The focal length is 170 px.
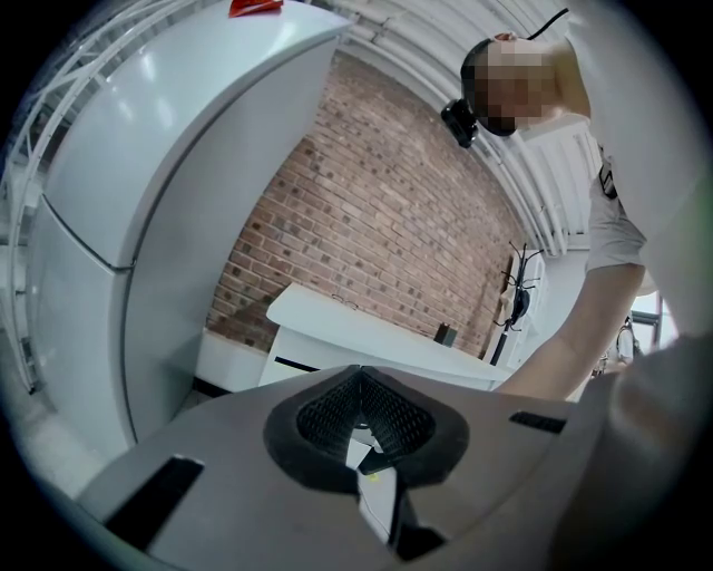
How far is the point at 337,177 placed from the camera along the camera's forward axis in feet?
2.630

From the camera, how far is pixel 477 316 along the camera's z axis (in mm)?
1337

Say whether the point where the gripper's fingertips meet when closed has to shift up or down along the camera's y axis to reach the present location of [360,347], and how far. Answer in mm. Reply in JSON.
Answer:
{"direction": "down", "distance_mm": 54}

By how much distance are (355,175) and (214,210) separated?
2.386 feet

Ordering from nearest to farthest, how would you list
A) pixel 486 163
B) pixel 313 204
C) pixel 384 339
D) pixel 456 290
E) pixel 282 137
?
pixel 384 339, pixel 282 137, pixel 313 204, pixel 456 290, pixel 486 163

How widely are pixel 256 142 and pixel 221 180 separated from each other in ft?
0.531

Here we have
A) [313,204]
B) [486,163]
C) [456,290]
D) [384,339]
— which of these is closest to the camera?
[384,339]

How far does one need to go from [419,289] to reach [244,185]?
104.5 centimetres

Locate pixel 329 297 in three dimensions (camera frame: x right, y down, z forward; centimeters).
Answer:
(-15.1, 6.8, 84.0)

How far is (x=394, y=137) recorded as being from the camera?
89.6 centimetres

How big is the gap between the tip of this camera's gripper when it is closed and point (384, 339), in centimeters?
35.1

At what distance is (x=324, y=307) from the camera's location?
50.5 cm

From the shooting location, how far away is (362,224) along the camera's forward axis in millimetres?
877

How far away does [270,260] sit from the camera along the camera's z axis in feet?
2.402

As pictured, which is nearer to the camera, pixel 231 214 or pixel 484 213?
pixel 231 214

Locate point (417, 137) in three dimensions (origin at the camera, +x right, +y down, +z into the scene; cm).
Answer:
(42.0, -106.0, 95.7)

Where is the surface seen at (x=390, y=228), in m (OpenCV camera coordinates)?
(0.181, -0.323, 0.939)

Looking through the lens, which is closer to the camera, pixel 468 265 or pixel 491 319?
pixel 468 265

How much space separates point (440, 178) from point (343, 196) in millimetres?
783

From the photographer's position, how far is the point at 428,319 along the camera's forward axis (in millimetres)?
1105

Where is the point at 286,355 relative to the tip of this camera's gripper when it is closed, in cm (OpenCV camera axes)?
(-13.7, 7.4, 16.4)

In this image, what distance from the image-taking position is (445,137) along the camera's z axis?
105.6cm

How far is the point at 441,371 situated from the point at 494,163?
6.965 ft

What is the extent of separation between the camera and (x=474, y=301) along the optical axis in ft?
4.247

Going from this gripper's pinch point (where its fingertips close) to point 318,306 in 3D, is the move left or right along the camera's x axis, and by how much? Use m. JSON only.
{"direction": "left", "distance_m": 0.126}

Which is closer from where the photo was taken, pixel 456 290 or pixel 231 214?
pixel 231 214

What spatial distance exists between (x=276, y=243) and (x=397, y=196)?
73.1 cm
